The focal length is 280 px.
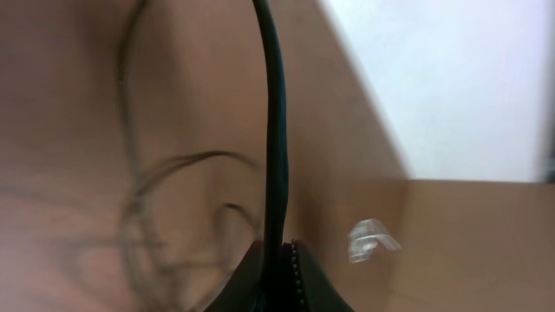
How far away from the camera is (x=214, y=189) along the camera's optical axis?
1.213 feet

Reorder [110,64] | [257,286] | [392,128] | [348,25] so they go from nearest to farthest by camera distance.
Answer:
[257,286] → [110,64] → [348,25] → [392,128]

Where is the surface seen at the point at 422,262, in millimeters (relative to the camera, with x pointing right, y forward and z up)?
(458, 894, -338)

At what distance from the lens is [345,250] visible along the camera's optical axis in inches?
25.11

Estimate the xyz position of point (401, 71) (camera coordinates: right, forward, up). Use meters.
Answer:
(0.290, 0.663, 0.201)

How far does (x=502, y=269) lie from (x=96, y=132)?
0.996 m

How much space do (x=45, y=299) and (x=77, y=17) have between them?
251mm

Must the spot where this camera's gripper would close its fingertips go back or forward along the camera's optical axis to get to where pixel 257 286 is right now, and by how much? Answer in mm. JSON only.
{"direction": "back", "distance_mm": 31}

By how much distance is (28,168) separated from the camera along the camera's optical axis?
231 millimetres

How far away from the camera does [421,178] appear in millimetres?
1036

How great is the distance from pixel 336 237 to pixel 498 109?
1.617 ft

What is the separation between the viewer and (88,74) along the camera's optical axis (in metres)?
0.261

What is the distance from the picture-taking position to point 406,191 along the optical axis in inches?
37.28

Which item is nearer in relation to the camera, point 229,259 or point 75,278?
point 75,278

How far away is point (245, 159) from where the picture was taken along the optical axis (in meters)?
0.409

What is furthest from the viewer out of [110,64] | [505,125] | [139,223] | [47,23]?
[505,125]

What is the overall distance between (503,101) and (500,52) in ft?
0.491

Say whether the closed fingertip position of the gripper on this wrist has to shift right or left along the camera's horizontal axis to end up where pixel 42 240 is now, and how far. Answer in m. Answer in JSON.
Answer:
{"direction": "left", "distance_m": 0.202}

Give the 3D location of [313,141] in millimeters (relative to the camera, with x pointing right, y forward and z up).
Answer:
(64, 535, 28)

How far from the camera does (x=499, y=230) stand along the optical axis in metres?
0.819

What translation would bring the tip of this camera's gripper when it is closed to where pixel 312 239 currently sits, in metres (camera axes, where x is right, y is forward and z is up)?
(0.065, 0.446, -0.126)

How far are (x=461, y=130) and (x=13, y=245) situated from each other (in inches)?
35.57

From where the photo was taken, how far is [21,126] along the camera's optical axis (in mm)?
227

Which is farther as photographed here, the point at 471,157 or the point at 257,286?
the point at 471,157

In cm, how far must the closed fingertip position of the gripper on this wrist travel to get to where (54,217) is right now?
24.7

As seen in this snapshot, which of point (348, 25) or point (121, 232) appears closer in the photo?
point (121, 232)

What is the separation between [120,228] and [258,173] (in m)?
0.200
